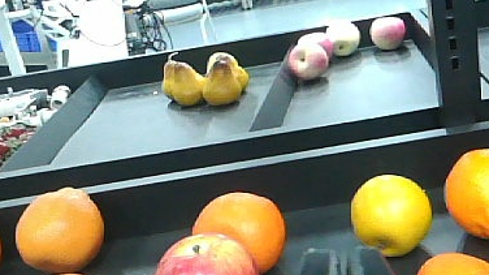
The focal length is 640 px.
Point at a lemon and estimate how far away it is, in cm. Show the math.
Position in the image: (390, 211)
Opposite edges: (391, 175), (391, 256)
Apparent size = 256 − 175 = 81 px
True size ≈ 8.3 cm
Distance from the camera = focal length × true size / apparent size = 640 × 8.3 / 81 = 65.6 cm
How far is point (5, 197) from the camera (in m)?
0.913
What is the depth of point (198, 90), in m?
1.324
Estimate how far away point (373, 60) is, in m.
1.452
